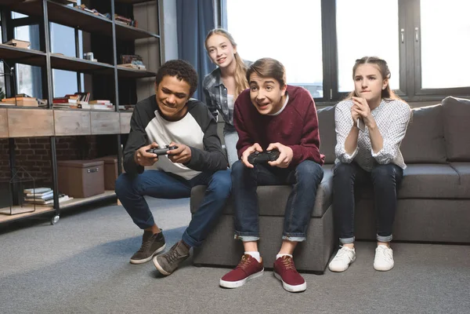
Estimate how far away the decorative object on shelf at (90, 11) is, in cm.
338.0
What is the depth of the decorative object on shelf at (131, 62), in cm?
398.0
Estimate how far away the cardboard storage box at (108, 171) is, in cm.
365.4
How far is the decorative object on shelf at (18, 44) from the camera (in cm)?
273.6
